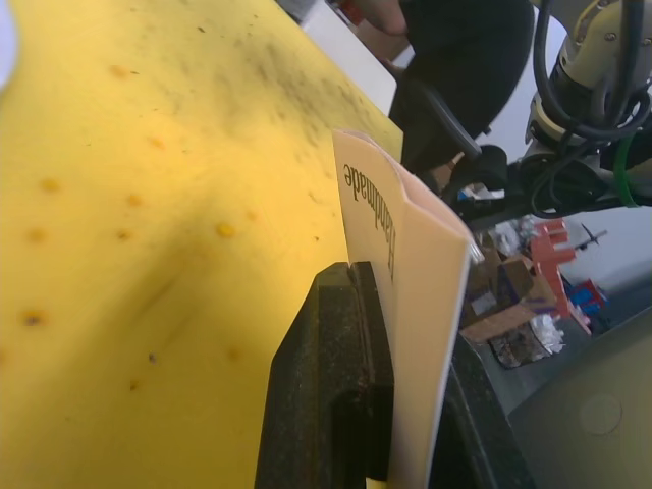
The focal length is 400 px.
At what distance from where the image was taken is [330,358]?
0.062 meters

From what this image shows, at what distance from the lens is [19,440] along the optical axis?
0.279 feet

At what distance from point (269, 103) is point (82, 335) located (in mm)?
177

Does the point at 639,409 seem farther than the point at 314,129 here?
No

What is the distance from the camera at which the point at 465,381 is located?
6.1cm

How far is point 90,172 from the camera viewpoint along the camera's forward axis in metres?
0.130

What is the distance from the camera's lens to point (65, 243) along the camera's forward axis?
0.113 meters

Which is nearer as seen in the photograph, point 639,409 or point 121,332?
point 121,332

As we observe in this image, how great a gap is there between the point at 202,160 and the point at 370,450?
143 millimetres

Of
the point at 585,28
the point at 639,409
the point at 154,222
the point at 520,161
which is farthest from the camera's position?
the point at 520,161

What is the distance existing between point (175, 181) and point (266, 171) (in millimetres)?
55

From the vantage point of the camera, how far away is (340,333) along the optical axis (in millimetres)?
65

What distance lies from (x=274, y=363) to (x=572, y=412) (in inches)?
7.56

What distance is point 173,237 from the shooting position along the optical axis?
140 millimetres

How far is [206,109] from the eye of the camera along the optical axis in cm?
19.2

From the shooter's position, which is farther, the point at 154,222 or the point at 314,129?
the point at 314,129

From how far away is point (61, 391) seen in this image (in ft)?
0.310

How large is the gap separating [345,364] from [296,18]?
0.381 m

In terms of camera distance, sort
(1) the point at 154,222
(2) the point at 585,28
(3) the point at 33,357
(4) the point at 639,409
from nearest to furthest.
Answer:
(3) the point at 33,357 < (1) the point at 154,222 < (4) the point at 639,409 < (2) the point at 585,28

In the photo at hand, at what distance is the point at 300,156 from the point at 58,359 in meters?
0.165

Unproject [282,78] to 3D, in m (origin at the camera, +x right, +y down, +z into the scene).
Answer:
(-0.028, -0.113, 0.270)

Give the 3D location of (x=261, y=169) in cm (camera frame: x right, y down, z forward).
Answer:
(-3.1, -3.7, 19.8)

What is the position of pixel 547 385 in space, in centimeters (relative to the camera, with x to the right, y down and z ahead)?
(12.4, 7.8, 22.0)
